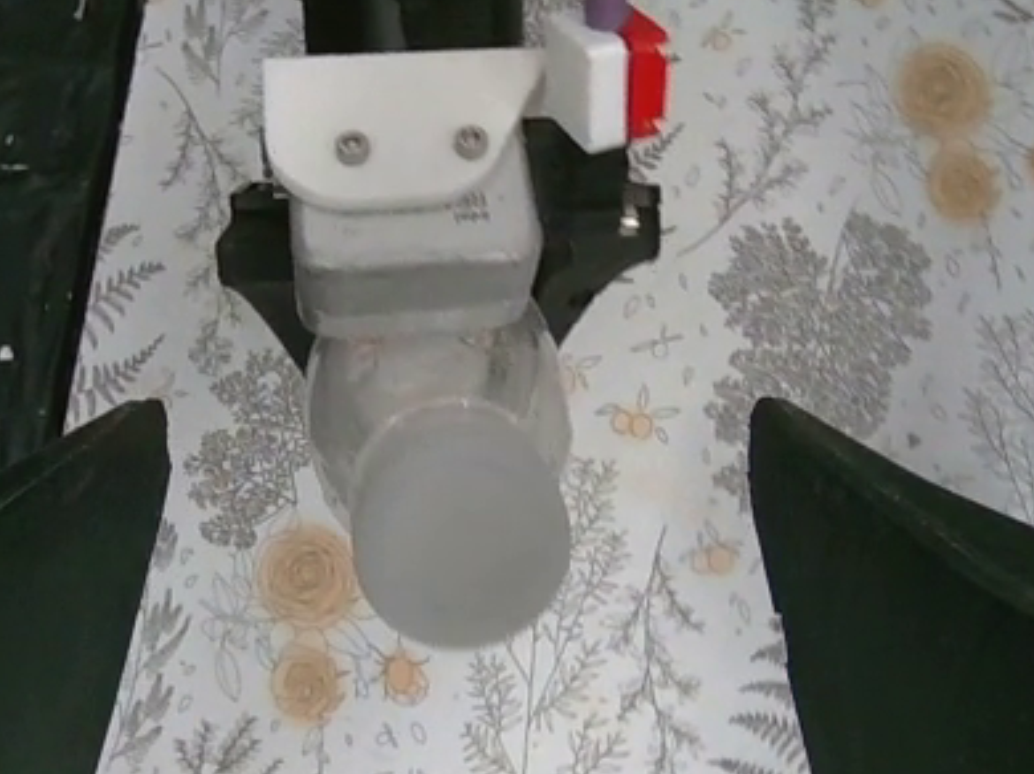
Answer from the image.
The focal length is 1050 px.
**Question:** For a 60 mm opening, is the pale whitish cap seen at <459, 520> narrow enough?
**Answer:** yes

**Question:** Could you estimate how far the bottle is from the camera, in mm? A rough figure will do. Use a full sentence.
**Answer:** From where the picture was taken, the bottle is about 156 mm away.

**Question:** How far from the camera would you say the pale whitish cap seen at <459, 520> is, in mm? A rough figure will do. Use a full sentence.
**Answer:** The pale whitish cap seen at <459, 520> lies at roughly 152 mm from the camera.

